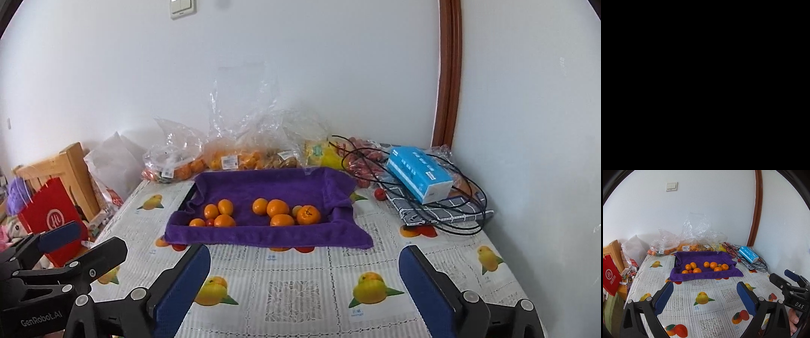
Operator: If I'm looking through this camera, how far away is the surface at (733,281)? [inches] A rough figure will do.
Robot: 15 in
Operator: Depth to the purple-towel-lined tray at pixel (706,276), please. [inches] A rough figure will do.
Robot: 15 in
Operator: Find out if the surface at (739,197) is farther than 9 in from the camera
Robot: yes
